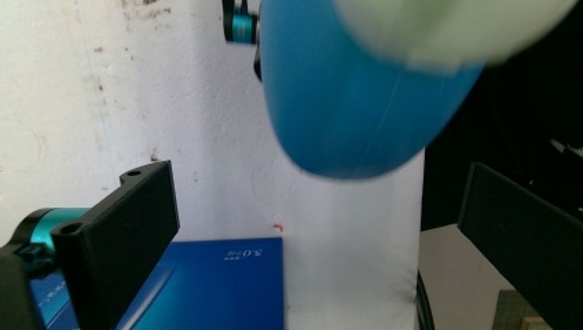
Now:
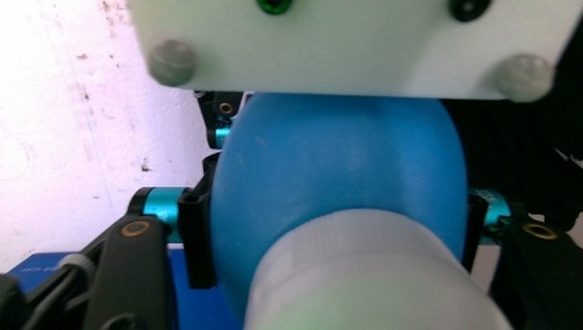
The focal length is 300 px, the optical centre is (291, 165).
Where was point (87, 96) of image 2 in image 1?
[101, 88]
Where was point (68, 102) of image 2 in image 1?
[82, 93]
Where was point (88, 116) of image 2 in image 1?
[101, 107]
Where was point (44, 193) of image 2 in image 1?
[53, 185]
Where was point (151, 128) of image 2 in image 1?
[162, 118]
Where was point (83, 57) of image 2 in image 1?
[99, 50]
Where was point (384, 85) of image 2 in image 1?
out of view
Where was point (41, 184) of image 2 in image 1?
[51, 176]
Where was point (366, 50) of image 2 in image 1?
out of view
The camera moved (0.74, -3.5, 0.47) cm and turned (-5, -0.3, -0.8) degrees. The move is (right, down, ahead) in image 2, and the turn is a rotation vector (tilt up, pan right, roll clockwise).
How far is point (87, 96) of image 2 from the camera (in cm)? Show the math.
Match in image 1: (101, 88)
Lens distortion: small
Corrected for the turn = (101, 88) rotated by (5, 0.3, 0.8) degrees = (99, 57)
Disparity in y = 57 − 96 = -39 px
Pixels from centre = 57 − 165 = -108 px
Depth = (focal length × move down − pixels from centre × move ahead) / disparity = (300 × (-3.5) − (-108) × 0.47) / (-39) = (-1050 − (-50.76)) / (-39) = -999.24 / (-39) = 25.6 cm
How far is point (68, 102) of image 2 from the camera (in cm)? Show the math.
Match in image 1: (82, 93)
Lens distortion: small
Corrected for the turn = (82, 93) rotated by (5, 0.3, 0.8) degrees = (80, 62)
Disparity in y = 62 − 102 = -40 px
Pixels from centre = 62 − 165 = -103 px
Depth = (focal length × move down − pixels from centre × move ahead) / disparity = (300 × (-3.5) − (-103) × 0.47) / (-40) = (-1050 − (-48.41)) / (-40) = -1001.59 / (-40) = 25.0 cm
